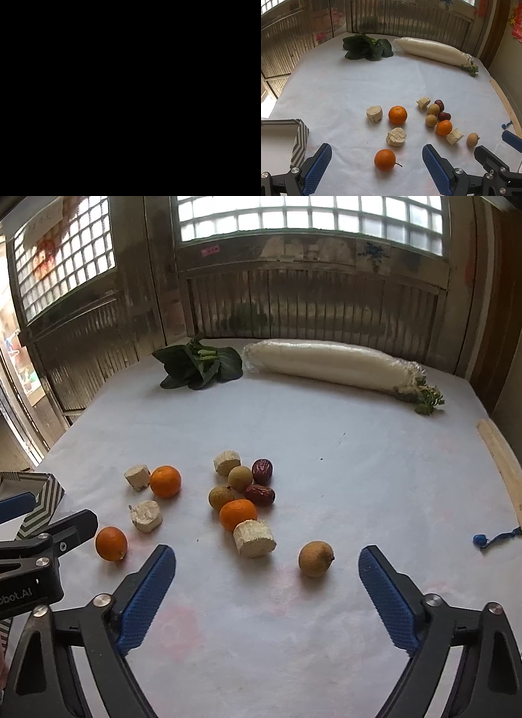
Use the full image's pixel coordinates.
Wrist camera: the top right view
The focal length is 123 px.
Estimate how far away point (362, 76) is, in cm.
30.5
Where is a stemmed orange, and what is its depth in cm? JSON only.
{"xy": [385, 160], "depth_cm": 15.6}
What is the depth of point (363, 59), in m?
0.357
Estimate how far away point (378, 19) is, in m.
0.443
